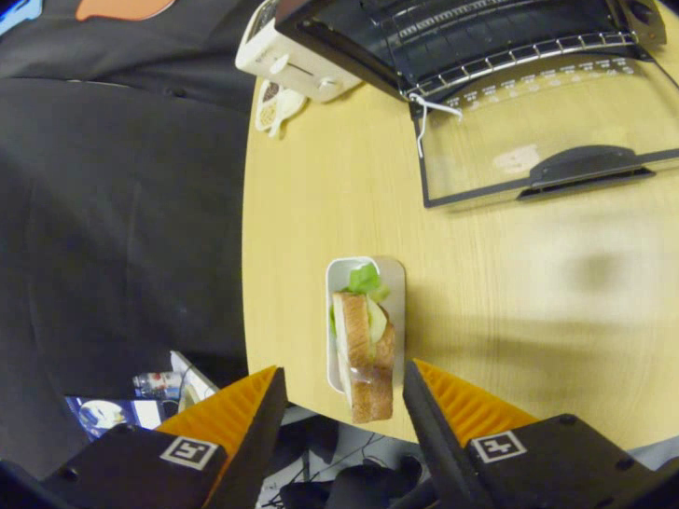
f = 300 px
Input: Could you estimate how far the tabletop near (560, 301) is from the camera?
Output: 19.4 centimetres.
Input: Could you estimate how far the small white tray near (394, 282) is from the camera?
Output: 27.7 centimetres.
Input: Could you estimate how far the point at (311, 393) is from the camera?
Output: 37.0 centimetres.
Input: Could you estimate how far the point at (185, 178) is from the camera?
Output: 80.4 centimetres.
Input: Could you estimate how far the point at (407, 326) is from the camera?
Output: 28.7 centimetres.
